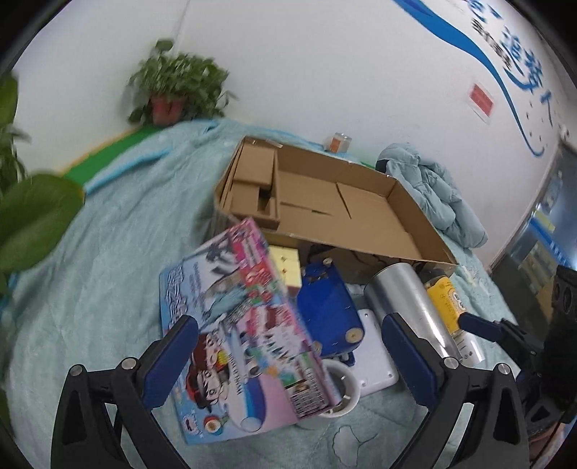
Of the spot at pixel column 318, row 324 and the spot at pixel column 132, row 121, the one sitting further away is the spot at pixel column 132, row 121.
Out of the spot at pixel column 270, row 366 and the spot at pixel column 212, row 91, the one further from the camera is the spot at pixel column 212, row 91.
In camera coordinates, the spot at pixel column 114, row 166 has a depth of 35.1cm.
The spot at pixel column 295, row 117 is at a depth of 90.9cm.
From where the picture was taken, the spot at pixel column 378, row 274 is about 30.1cm away.
